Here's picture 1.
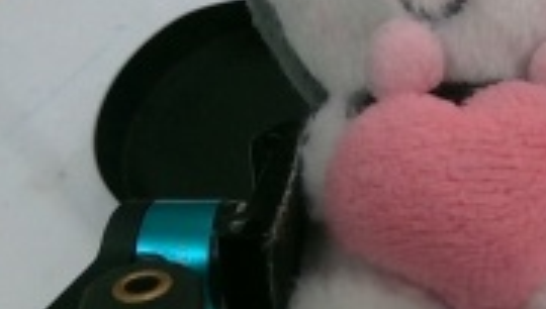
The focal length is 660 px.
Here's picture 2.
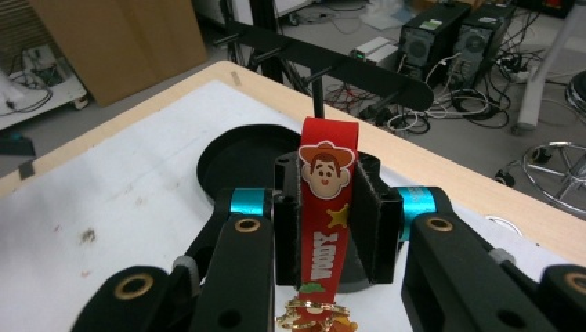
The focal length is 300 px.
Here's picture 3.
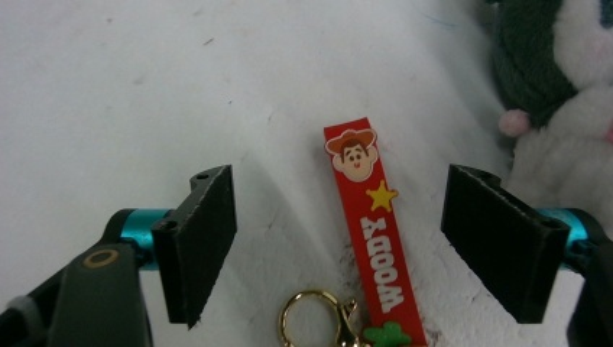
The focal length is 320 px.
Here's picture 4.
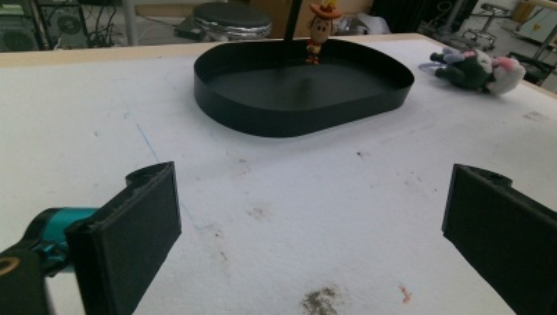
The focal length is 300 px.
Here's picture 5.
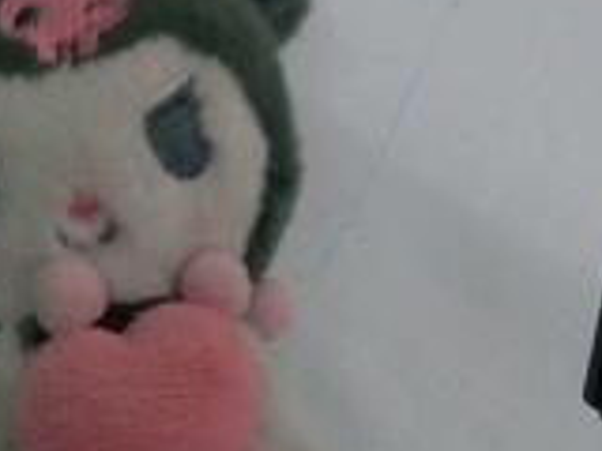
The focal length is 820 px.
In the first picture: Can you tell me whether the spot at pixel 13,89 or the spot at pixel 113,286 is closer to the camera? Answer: Pretty sure it's the spot at pixel 113,286.
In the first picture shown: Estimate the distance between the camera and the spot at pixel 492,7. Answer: 7.8 centimetres, roughly.
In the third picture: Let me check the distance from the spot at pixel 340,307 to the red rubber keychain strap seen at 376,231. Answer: The distance is about 2.9 centimetres.
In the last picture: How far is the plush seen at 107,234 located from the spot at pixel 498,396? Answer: Straight line: 9.0 centimetres.
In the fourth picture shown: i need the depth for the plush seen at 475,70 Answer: 46.3 centimetres.
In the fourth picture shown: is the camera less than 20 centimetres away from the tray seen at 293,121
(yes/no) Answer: No.
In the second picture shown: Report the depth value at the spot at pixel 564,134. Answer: Its depth is about 129.0 centimetres.
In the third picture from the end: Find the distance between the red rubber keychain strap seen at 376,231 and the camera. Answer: Somewhere near 10.4 centimetres.
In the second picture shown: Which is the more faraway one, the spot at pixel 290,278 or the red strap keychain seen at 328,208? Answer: Probably the red strap keychain seen at 328,208.
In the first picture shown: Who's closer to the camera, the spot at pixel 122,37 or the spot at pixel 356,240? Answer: the spot at pixel 356,240
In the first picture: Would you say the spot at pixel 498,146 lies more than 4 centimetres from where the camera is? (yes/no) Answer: Yes.
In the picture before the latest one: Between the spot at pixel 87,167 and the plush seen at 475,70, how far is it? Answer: Just about 52.9 centimetres.
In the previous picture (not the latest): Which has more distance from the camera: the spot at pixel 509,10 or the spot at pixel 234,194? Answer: The spot at pixel 509,10 sits farther back.
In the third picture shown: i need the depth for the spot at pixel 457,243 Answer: It's about 8.6 centimetres away.
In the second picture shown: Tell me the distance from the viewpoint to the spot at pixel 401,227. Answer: Roughly 7.8 centimetres.
